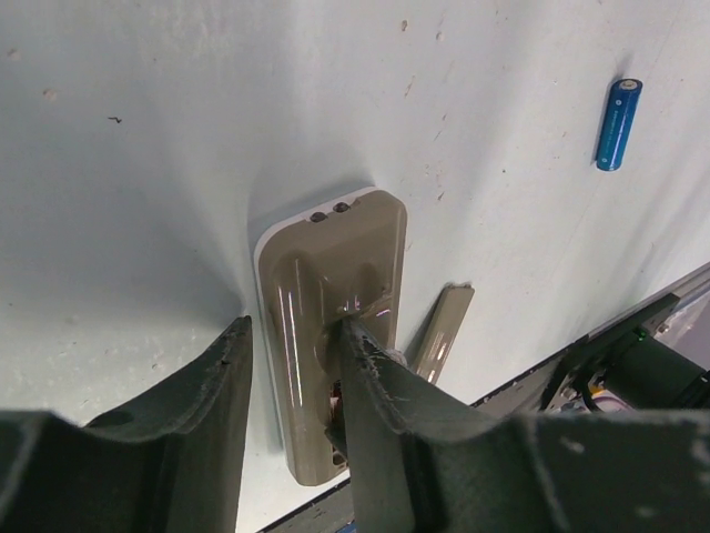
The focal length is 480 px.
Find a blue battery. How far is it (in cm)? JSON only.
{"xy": [619, 124], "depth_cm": 20.7}
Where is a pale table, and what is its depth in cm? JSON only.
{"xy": [49, 168], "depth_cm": 9.5}
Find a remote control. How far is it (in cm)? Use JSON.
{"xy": [343, 251], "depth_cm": 13.3}
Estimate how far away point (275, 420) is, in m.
0.195
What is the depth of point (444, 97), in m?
0.147
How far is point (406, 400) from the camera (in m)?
0.084
